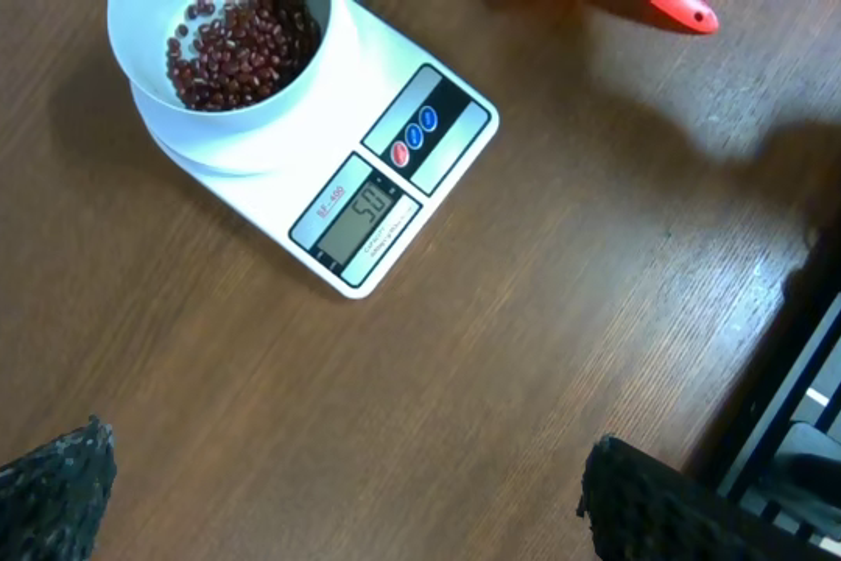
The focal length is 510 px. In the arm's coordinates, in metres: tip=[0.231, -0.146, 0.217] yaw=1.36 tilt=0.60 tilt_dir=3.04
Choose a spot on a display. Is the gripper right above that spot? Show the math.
Display: pixel (372, 201)
Spot straight below the gripper: (383, 385)
Gap right in the picture ≈ -0.005 m
Gap up in the picture ≈ 0.113 m
Picture right, in the arm's axes = (cos(yaw), sin(yaw)) = (cos(1.36), sin(1.36)) = (0.209, 0.978)
Picture up, in the arm's axes = (-sin(yaw), cos(yaw)) = (-0.978, 0.209)
Move = gap right × picture right + gap up × picture up = -0.005 × (0.209, 0.978) + 0.113 × (-0.978, 0.209) = (-0.112, 0.019) m
New position = tip + move = (0.231, -0.146) + (-0.112, 0.019) = (0.119, -0.127) m
Distance to move = √((-0.112)² + 0.019²) = 0.114 m
Lined up (within 0.02 m)? 0.114 ≥ 0.02, so no
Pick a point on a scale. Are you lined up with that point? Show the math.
Scale: pixel (337, 172)
Spot straight below the gripper: (383, 385)
Gap right in the picture ≈ -0.027 m
Gap up in the picture ≈ 0.131 m
Picture right, in the arm's axes = (cos(yaw), sin(yaw)) = (cos(1.36), sin(1.36)) = (0.209, 0.978)
Picture up, in the arm's axes = (-sin(yaw), cos(yaw)) = (-0.978, 0.209)
Move = gap right × picture right + gap up × picture up = -0.027 × (0.209, 0.978) + 0.131 × (-0.978, 0.209) = (-0.134, 0.001) m
New position = tip + move = (0.231, -0.146) + (-0.134, 0.001) = (0.097, -0.145) m
Distance to move = √((-0.134)² + 0.001²) = 0.134 m
Lined up (within 0.02 m)? 0.134 ≥ 0.02, so no
